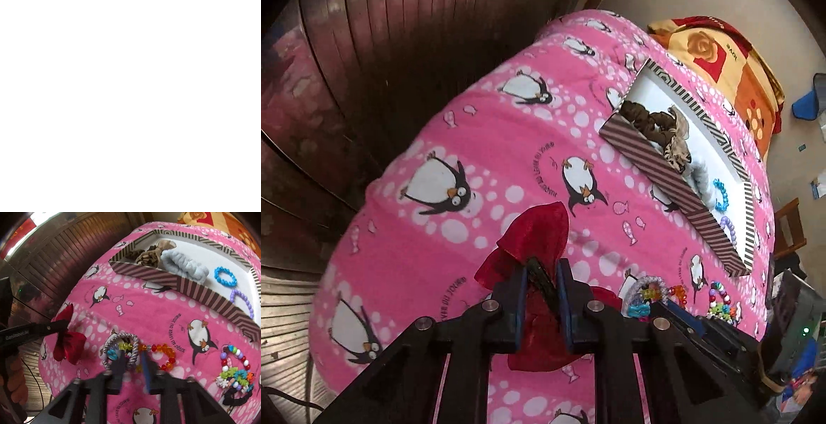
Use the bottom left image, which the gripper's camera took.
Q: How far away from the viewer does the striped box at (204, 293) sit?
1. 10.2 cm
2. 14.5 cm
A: 1
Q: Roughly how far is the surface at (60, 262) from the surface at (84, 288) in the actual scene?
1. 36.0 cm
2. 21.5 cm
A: 2
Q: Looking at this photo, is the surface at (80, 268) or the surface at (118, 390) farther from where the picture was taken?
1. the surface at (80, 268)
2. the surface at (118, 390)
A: 1
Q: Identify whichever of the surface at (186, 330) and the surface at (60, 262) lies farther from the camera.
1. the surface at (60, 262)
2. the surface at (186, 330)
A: 1
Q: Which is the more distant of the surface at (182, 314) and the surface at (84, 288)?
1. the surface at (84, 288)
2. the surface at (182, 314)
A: 1
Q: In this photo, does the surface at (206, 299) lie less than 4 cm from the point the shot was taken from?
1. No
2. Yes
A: 1
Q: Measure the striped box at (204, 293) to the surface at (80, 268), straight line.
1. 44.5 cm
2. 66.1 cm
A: 1
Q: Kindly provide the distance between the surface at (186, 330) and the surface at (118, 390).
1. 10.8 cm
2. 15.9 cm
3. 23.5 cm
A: 1
